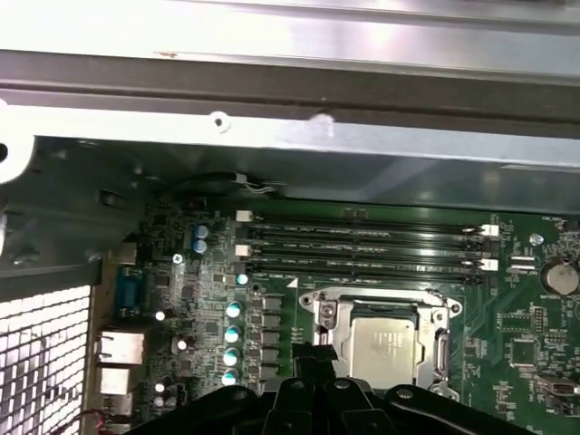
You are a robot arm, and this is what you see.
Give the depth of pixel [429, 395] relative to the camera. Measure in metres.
About 0.105 m
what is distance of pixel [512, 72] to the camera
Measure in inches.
About 10.1 in
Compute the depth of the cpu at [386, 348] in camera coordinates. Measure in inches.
About 8.5 in
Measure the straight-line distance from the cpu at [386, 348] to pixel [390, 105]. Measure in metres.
About 0.174 m
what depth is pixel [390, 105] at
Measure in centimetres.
About 7.9 cm
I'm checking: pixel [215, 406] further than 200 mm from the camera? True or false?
False
